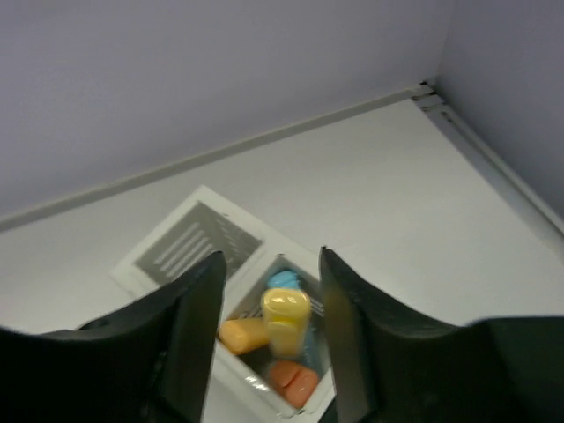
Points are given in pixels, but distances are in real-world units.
### Estimate the distance that separates the spot at pixel x=399, y=227 and the spot at pixel x=537, y=80. Reply in plain English.
The distance from the spot at pixel x=399, y=227 to the spot at pixel x=537, y=80 is 23.4 cm.

### The spot at pixel x=196, y=35 closer than 30 cm to the lens? Reply YES or NO.
NO.

### which is nearer, the spot at pixel x=367, y=94 or the spot at pixel x=498, y=194
Reply in plain English.
The spot at pixel x=367, y=94 and the spot at pixel x=498, y=194 differ in depth, and the closer of them is the spot at pixel x=498, y=194.

### Work out how far the spot at pixel x=419, y=221 is from the camera's viewpoint. Reply in plain English.
The distance between the lens and the spot at pixel x=419, y=221 is 40.5 cm.

### For the log: distance between the spot at pixel x=291, y=50 and the spot at pixel x=367, y=94? Reply in plain English.
The distance separating the spot at pixel x=291, y=50 and the spot at pixel x=367, y=94 is roughly 15.9 cm.

### What's the 3D distance the spot at pixel x=196, y=35 to the spot at pixel x=419, y=221? Reply in plain English.
A string stretched from the spot at pixel x=196, y=35 to the spot at pixel x=419, y=221 would measure 34.2 cm.

### Tell me how far into the scene the spot at pixel x=399, y=227 sits, measured from the camera. Reply in plain English.
From the lens, the spot at pixel x=399, y=227 is about 40.4 cm away.

